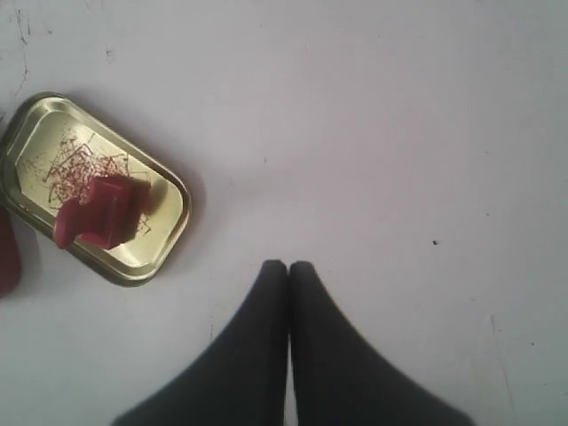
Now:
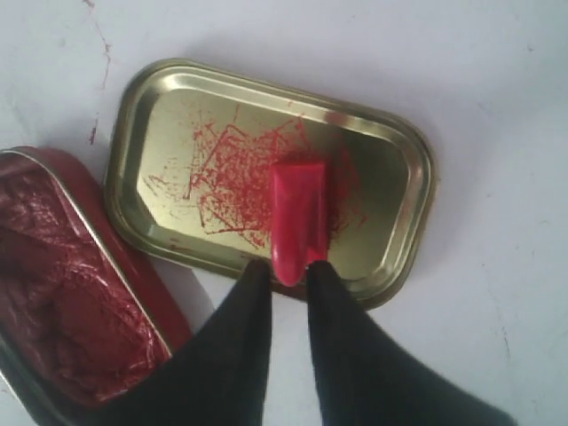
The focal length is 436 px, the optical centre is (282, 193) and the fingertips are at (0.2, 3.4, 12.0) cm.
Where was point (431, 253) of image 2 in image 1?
[182, 263]
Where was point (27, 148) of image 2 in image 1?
out of view
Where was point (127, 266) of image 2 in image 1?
out of view
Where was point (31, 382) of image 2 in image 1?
out of view
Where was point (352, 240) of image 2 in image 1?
[138, 241]
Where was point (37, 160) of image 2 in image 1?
out of view
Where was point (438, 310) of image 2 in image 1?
[176, 301]
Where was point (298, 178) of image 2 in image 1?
[102, 190]
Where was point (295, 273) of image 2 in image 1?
[64, 240]
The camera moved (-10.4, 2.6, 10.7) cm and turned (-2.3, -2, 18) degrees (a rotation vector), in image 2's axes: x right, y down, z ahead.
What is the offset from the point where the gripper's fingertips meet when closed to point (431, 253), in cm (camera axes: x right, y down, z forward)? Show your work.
Match in image 1: (182, 263)
Lens distortion: small
Corrected for the turn = (182, 263) rotated by (2.3, 2, -18) degrees = (222, 270)
Disparity in x = 222 - 431 = -209 px
Pixels from centre = 222 - 282 = -60 px
Depth = (focal length * move right - pixels from centre * move ahead) / disparity = (436 * (-10.4) - (-60) * 10.7) / (-209) = (-4534.4 - (-642)) / (-209) = -3892.4 / (-209) = 18.6 cm
Right of the camera = (x - centre x) * depth / focal length = (431 - 282) * 18.6 / 436 = 6.4 cm
Down from the camera = (y - centre y) * depth / focal length = (253 - 193) * 18.6 / 436 = 2.6 cm
From the fingertips = (right, down, depth) - fingertips = (6.4, 2.6, 18.6) - (0.2, 3.4, 12.0) = (6.2, -0.8, 6.6) cm
Would the fingertips close on that exact spot? no
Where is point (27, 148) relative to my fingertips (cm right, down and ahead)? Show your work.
Match in image 1: out of view, so can't triangulate
Estimated depth ≈ 19.7 cm
Right of the camera = (x - centre x) * depth / focal length = (27 - 282) * 19.7 / 436 = -11.5 cm
Down from the camera = (y - centre y) * depth / focal length = (148 - 193) * 19.7 / 436 = -2.0 cm
From the fingertips = (right, down, depth) - fingertips = (-11.5, -2.0, 19.7) - (0.2, 3.4, 12.0) = (-11.7, -5.4, 7.7) cm
Would the fingertips close on that exact spot? no
